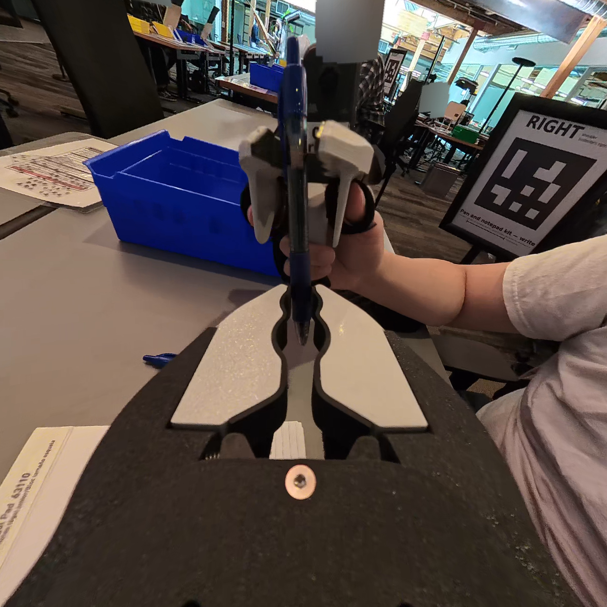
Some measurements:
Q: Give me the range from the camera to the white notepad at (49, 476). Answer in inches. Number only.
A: 6.7
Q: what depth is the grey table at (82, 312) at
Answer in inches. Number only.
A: 10.4
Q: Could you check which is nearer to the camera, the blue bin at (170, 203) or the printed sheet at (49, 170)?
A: blue bin
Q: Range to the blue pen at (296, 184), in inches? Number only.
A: 4.4
